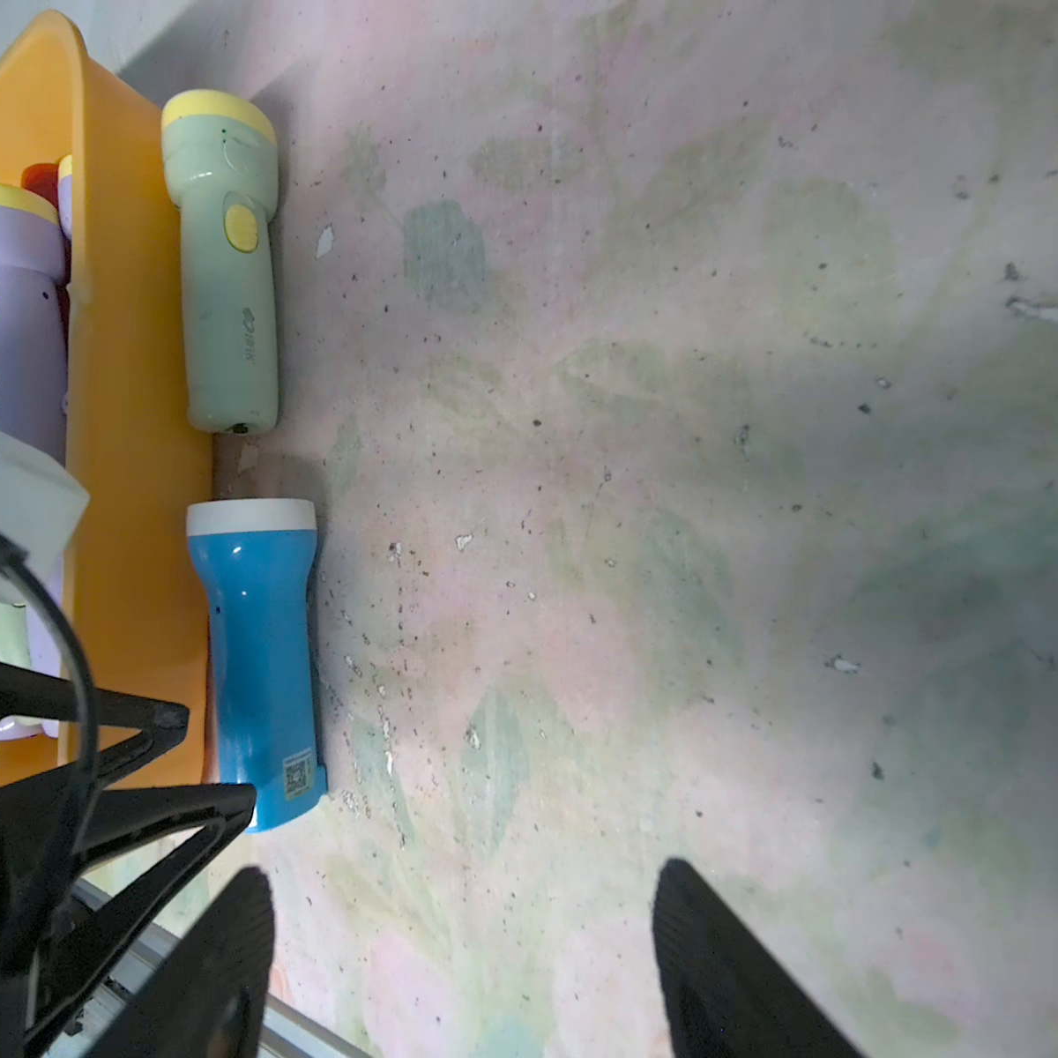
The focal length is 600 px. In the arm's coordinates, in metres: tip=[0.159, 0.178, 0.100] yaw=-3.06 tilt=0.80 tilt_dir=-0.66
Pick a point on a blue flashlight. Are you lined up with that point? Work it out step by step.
Blue flashlight: at (248, 538)
Spot straight below the gripper: (649, 752)
Error right in the image ≈ -0.130 m
Error up in the image ≈ 0.059 m
Image right, in the arm's axes = (cos(yaw), sin(yaw)) = (cos(-3.06), sin(-3.06)) = (-0.997, -0.082)
Image up, in the arm's axes = (-sin(yaw), cos(yaw)) = (0.082, -0.997)
Move = error right × image right + error up × image up = -0.130 × (-0.997, -0.082) + 0.059 × (0.082, -0.997) = (0.134, -0.048) m
New position = tip + move = (0.159, 0.178) + (0.134, -0.048) = (0.293, 0.130) m
Length of the move = √(0.134² + (-0.048)²) = 0.142 m
Lined up (within 0.02 m)? 0.142 ≥ 0.02, so no
